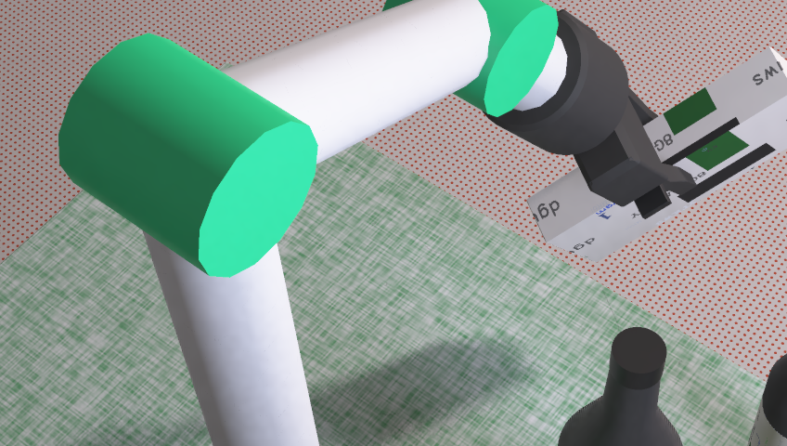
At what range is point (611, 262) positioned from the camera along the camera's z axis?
2.23 metres

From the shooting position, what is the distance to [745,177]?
2313 millimetres

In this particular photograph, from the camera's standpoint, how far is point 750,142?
1.08 metres

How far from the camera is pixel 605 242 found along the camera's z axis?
1145 millimetres

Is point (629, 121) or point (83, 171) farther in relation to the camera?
point (629, 121)

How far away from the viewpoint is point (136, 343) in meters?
1.26

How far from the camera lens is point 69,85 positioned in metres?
2.45

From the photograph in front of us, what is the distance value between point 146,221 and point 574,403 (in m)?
0.69

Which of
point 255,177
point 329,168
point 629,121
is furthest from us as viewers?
point 329,168

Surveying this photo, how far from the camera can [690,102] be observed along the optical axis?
3.503 ft

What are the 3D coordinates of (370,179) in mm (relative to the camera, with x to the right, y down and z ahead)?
(-19, -36, 1349)

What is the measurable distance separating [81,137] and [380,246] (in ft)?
2.40

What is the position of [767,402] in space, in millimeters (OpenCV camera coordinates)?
(245, 117, 1065)

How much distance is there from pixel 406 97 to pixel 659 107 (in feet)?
5.64

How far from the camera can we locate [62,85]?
2450 millimetres

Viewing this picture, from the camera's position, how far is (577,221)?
1093 mm

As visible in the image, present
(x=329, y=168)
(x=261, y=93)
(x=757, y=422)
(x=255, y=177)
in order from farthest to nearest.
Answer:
1. (x=329, y=168)
2. (x=757, y=422)
3. (x=261, y=93)
4. (x=255, y=177)

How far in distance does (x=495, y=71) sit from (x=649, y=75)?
65.02 inches

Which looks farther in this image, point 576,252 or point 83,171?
point 576,252

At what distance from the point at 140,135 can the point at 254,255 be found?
0.217ft

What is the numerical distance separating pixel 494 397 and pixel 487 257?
0.13 m

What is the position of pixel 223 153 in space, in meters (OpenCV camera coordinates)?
(-0.059, -0.024, 0.561)
